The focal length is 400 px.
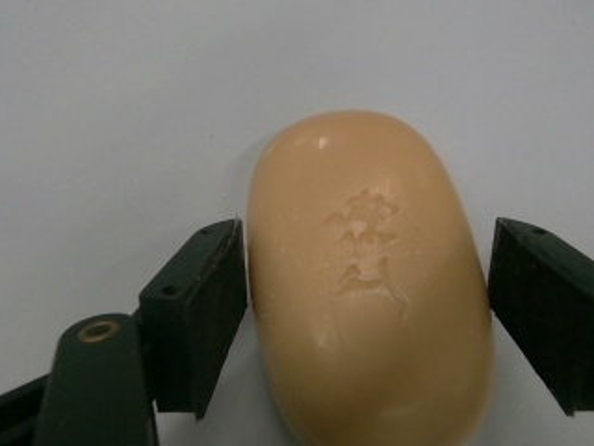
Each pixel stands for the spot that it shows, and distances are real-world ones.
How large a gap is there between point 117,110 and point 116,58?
0.023 m

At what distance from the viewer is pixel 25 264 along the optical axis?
12.3cm

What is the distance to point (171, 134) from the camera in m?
0.137

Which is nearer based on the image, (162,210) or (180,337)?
(180,337)

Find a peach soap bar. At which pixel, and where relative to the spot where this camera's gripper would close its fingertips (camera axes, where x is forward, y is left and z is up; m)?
(370, 279), offset (-0.032, 0.003, -0.004)

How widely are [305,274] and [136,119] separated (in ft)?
0.300

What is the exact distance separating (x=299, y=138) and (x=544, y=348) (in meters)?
0.068

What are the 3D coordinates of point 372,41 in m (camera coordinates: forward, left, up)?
(0.148, -0.028, 0.067)

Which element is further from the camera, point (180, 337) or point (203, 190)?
point (203, 190)

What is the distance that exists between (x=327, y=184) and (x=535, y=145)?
0.087 metres

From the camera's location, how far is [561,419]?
102 mm

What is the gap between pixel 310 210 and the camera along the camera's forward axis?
87 mm

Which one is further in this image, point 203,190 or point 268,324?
point 203,190

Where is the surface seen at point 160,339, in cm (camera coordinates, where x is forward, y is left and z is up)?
(6.8, 2.2, -1.9)

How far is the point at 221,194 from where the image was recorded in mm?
129

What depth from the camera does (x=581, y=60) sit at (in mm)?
142

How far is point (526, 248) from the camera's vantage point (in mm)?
78

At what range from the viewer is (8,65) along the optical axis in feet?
0.489
